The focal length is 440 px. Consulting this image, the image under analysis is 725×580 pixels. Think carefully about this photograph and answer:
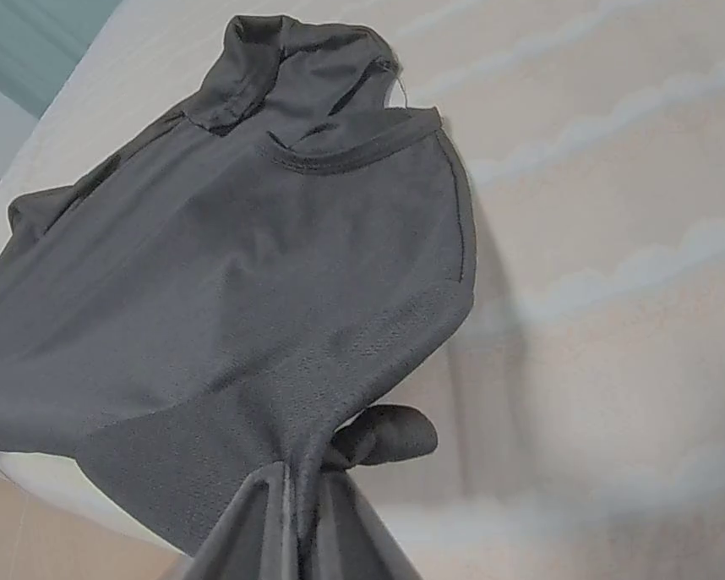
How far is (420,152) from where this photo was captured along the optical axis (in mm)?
227

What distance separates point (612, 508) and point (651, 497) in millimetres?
14

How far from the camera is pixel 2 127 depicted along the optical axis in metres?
1.841

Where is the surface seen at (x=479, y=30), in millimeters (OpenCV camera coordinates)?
(82, -166, 257)

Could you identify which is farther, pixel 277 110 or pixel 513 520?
pixel 277 110

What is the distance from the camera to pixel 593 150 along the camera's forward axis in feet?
0.621

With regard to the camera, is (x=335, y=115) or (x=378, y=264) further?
(x=335, y=115)

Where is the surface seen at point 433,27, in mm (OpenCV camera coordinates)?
(55, -184, 280)

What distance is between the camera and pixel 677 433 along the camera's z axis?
134 mm

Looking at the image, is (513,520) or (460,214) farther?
(460,214)

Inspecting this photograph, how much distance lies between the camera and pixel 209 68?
0.437 m

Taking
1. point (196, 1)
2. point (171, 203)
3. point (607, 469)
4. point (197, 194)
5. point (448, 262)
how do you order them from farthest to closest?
point (196, 1)
point (171, 203)
point (197, 194)
point (448, 262)
point (607, 469)

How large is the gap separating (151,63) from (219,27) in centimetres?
16.0

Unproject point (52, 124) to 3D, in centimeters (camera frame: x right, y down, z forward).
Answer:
(-67.1, -35.5, 76.3)

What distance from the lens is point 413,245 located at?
19.7cm

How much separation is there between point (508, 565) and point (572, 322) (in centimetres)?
9.3

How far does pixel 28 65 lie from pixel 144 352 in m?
2.460

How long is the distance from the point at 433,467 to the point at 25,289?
43.9 cm

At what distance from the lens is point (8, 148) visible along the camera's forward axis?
1.889 m

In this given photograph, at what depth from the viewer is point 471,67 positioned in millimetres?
247

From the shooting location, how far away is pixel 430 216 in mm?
201

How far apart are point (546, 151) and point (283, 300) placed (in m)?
0.148

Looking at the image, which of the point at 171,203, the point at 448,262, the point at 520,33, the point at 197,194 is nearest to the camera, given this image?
the point at 448,262
